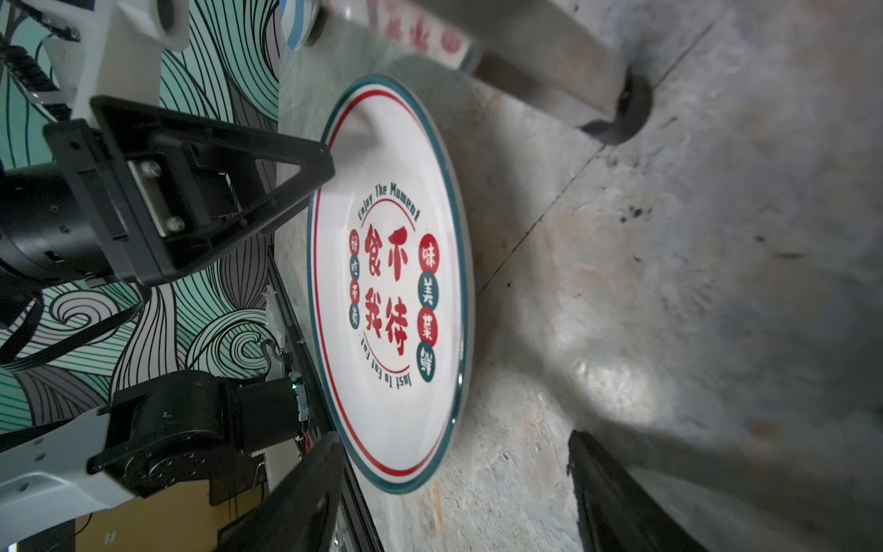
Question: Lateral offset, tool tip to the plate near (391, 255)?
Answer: 3.4 cm left

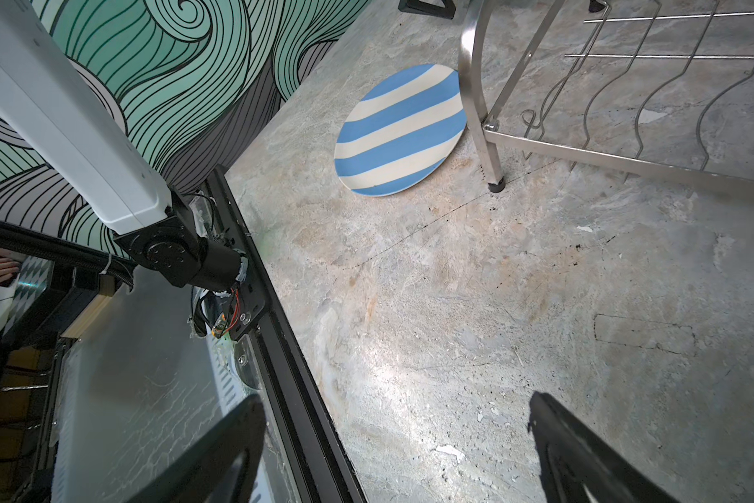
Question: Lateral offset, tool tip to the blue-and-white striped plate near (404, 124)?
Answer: 1.8 cm right

